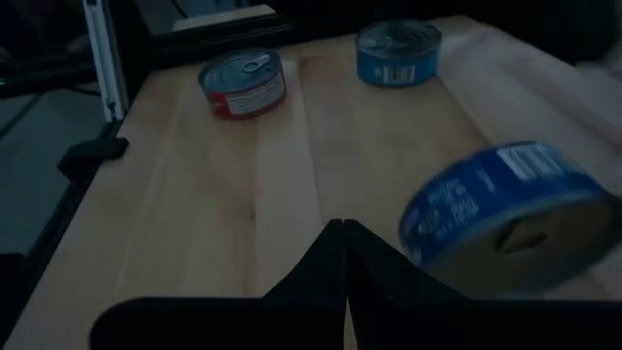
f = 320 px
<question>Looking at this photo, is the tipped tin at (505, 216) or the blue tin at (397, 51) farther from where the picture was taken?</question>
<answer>blue tin</answer>
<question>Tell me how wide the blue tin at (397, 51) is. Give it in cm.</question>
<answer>7.6</answer>
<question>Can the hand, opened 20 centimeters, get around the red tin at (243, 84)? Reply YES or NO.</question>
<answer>YES</answer>
